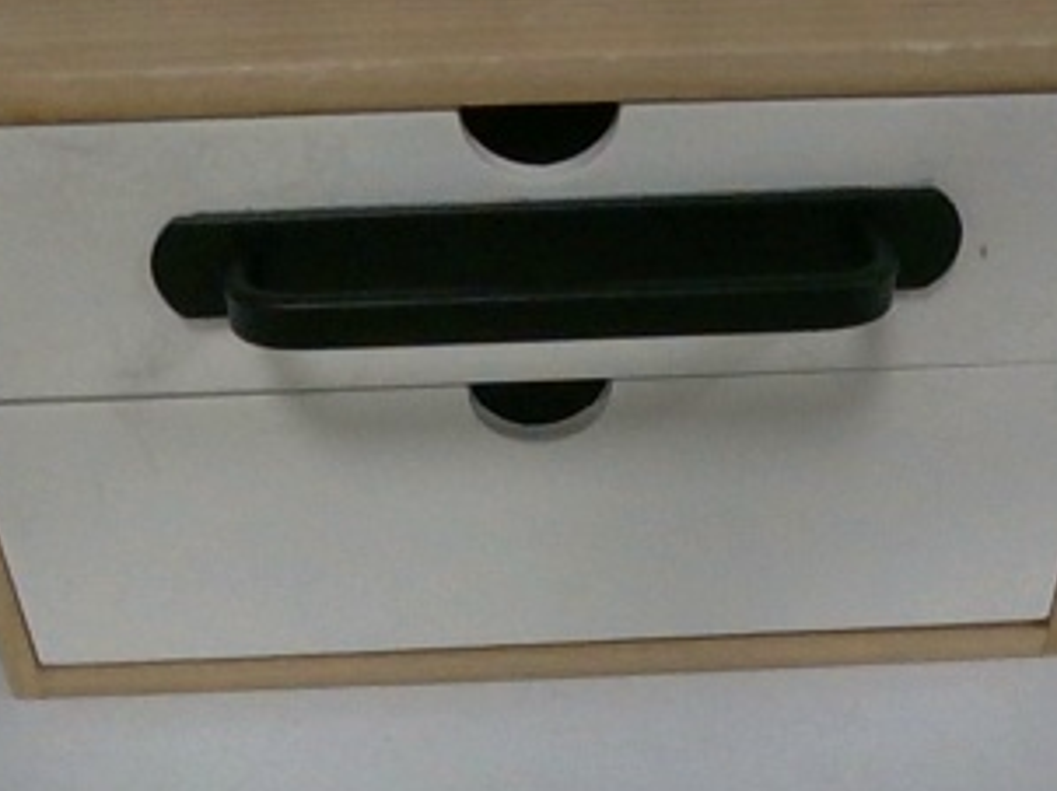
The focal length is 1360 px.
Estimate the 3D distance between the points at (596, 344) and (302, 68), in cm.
9.7
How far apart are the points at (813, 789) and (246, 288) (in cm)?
23.1
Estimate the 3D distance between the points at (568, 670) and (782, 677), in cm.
6.7
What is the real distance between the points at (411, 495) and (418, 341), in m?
0.06
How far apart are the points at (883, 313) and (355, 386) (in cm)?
13.8
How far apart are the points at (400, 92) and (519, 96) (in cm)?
2.9
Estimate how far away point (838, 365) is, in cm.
37.8
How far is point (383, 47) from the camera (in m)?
0.34
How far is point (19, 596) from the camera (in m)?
0.42
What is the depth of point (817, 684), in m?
0.42
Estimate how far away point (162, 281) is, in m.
0.35
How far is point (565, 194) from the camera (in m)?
0.34
